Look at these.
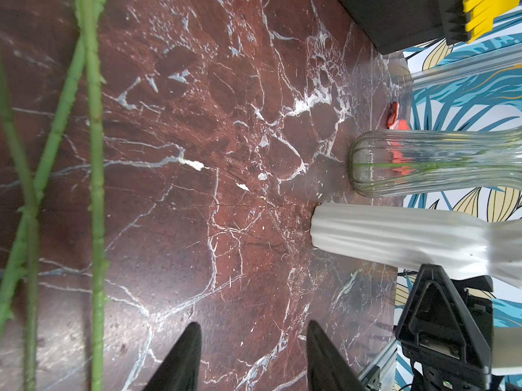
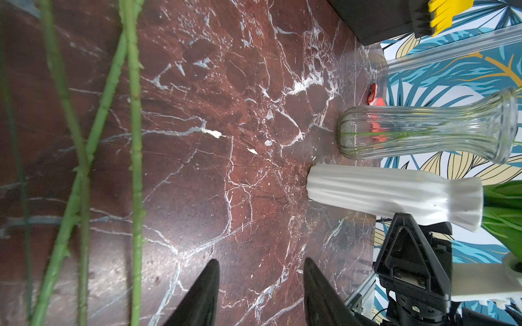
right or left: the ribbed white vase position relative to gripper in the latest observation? right
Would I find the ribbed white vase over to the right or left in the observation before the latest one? right
